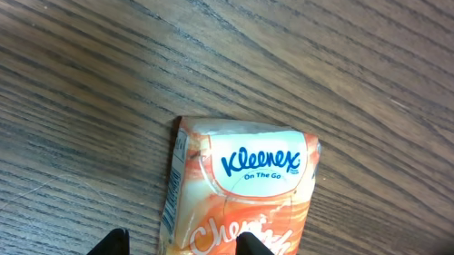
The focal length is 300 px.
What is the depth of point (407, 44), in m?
0.14
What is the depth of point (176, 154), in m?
0.12
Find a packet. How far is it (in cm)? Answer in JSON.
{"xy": [241, 185], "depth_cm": 10.9}
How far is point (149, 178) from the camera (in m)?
0.12
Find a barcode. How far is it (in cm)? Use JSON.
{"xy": [168, 219], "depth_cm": 12.0}
